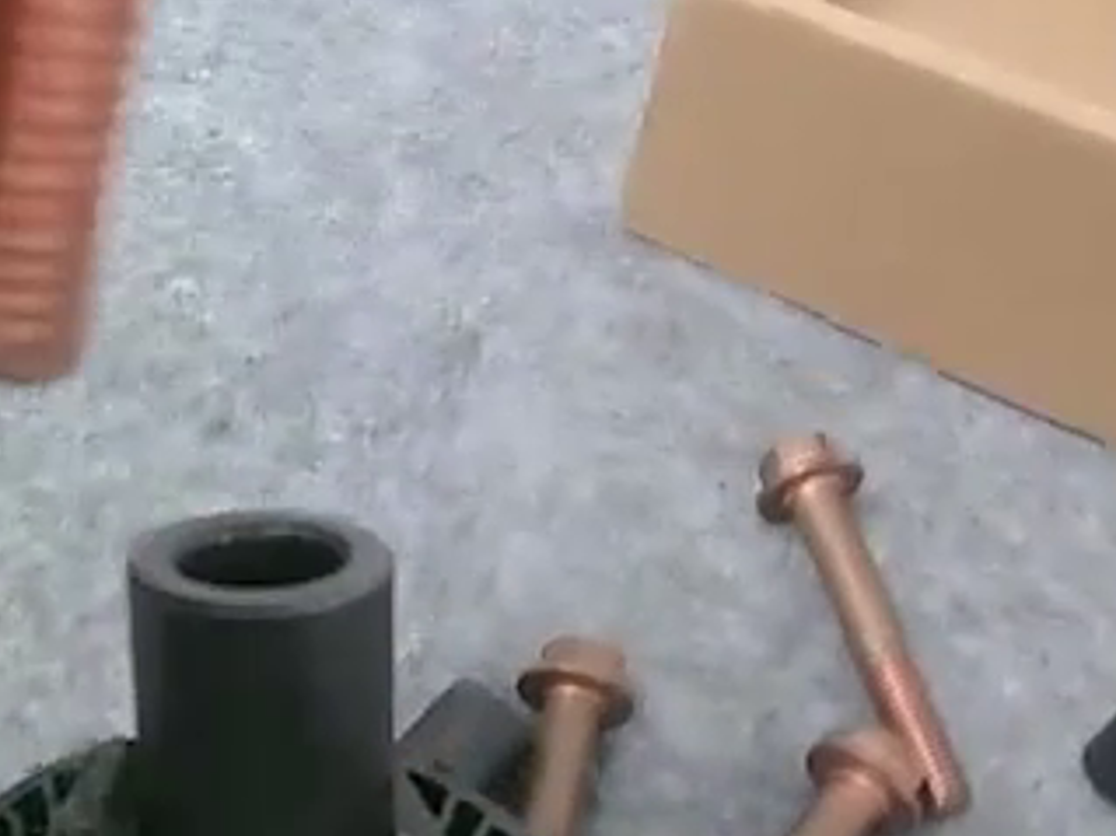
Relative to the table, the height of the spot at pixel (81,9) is 19.7 cm.
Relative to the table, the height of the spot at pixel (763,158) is 3.4 cm.
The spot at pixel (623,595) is 0.0 cm above the table.
